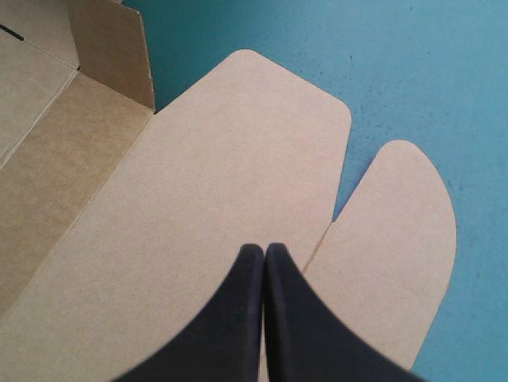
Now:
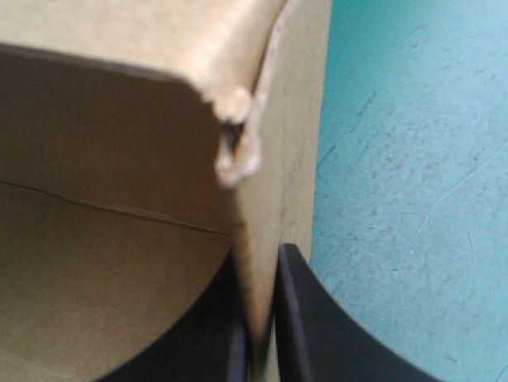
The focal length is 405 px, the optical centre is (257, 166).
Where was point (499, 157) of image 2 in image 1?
[269, 117]
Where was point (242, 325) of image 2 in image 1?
on the gripper
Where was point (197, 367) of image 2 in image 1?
on the gripper
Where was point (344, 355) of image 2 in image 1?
on the gripper
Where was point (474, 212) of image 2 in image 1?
[254, 157]
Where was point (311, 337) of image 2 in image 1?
on the gripper
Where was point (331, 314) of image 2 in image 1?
on the gripper
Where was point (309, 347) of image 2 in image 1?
on the gripper
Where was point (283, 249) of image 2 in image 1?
on the gripper
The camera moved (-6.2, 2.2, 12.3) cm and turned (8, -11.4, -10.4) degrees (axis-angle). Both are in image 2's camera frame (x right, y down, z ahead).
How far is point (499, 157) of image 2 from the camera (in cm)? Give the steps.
Match in image 1: (269, 117)
Lens distortion: small
Without the rotation = (269, 117) rotated by (-8, 11.4, 10.4) degrees = (354, 184)
Shift in x = 354 - 499 = -145 px
Pixels from centre = 354 - 257 = 97 px
Depth = (focal length × move right - pixels from centre × move ahead) / shift = (405 × (-6.2) - 97 × 12.3) / (-145) = (-2511 - 1193.1) / (-145) = -3704.1 / (-145) = 25.5 cm
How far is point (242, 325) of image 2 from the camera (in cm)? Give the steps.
Match in image 1: it moves with the camera, so can't triangulate
Depth ≈ 7.7 cm
